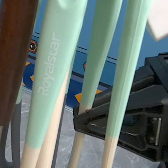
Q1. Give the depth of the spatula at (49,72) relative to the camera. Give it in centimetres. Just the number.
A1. 12.9

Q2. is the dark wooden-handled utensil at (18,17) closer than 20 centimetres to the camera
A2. yes

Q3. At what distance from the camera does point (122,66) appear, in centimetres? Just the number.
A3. 16.5

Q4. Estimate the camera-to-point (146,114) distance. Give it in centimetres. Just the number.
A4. 21.0

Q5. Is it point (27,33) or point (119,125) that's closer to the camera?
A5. point (27,33)

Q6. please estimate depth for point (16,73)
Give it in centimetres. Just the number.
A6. 14.1

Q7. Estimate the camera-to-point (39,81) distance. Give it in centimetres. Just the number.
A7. 13.2

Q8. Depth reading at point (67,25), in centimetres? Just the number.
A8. 11.9

